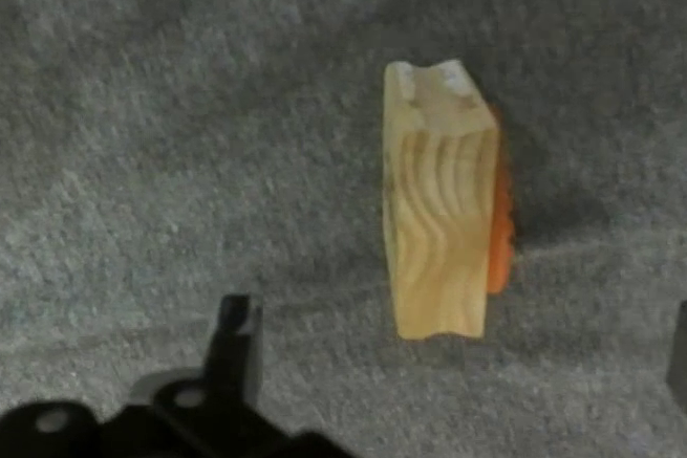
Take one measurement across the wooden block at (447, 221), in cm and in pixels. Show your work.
True size ~ 6.9 cm
Endpoints: (445, 61), (450, 334)
Size in pixels = sqrt((450 - 445)**2 + (334 - 61)**2) = 273 px
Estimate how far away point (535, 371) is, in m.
0.244
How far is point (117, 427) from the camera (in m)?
0.115
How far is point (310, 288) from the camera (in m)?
0.232
